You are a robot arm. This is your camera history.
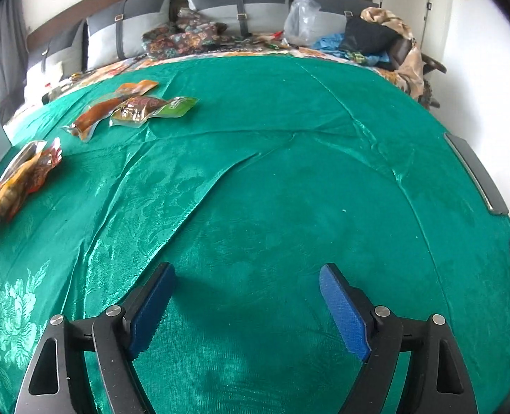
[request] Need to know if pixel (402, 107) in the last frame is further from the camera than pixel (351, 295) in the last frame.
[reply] yep
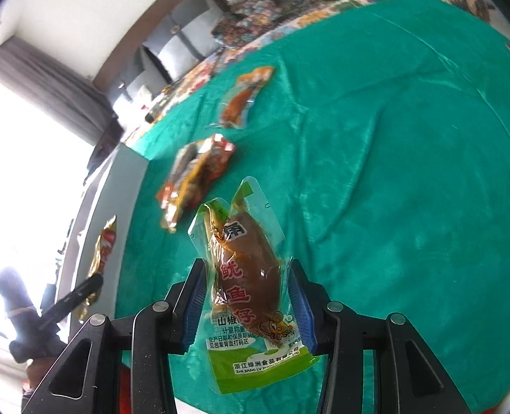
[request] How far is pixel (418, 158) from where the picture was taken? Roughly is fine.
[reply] 153 millimeters
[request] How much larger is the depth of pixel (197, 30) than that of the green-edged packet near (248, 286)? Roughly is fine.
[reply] 795 millimeters
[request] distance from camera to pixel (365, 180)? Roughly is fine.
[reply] 180 millimeters
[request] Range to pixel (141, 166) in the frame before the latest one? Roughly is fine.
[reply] 169 millimeters
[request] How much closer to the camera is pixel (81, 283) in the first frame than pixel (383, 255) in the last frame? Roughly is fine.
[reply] 44 millimeters
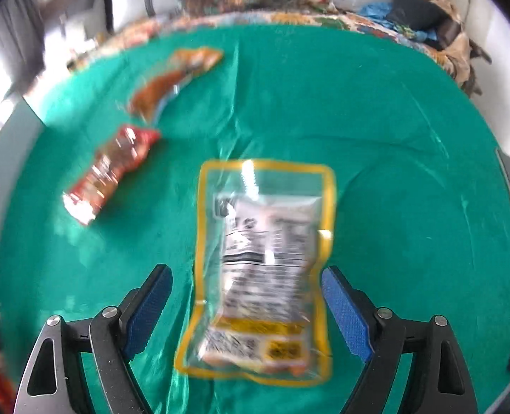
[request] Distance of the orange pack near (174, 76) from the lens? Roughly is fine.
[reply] 227 millimeters
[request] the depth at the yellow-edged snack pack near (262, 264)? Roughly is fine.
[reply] 127 millimeters
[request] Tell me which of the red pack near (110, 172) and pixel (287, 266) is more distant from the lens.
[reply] the red pack near (110, 172)
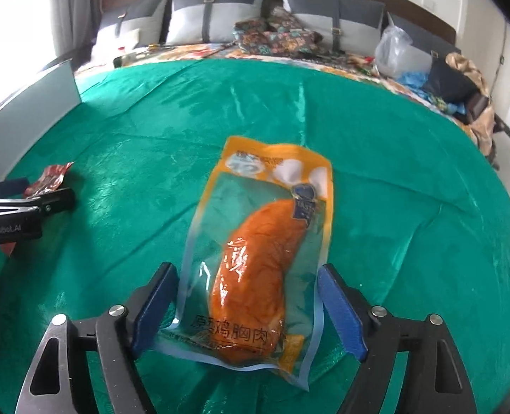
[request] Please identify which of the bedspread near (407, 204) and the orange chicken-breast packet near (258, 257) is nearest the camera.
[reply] the orange chicken-breast packet
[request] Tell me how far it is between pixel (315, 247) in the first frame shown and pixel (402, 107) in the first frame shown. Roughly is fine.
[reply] 339 millimeters
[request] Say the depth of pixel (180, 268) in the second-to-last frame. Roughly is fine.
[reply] 141 millimeters
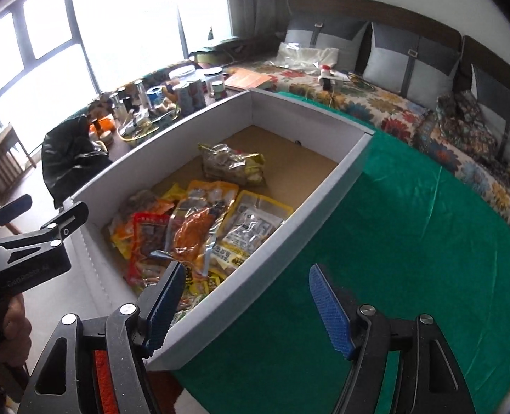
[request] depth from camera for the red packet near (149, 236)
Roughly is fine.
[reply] 303 millimeters
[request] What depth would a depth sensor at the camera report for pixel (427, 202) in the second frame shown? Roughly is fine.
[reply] 137 millimeters
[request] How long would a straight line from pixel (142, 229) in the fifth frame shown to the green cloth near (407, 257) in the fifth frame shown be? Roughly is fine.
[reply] 417 millimeters
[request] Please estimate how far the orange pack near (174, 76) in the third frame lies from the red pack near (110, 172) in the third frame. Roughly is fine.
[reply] 151 millimeters
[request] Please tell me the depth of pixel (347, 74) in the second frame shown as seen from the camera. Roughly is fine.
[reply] 248 millimeters
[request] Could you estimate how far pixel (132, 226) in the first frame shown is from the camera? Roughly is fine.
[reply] 131 millimeters
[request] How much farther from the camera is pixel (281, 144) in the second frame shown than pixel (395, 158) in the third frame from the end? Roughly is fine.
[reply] 91 millimeters
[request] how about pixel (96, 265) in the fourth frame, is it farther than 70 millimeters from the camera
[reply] yep
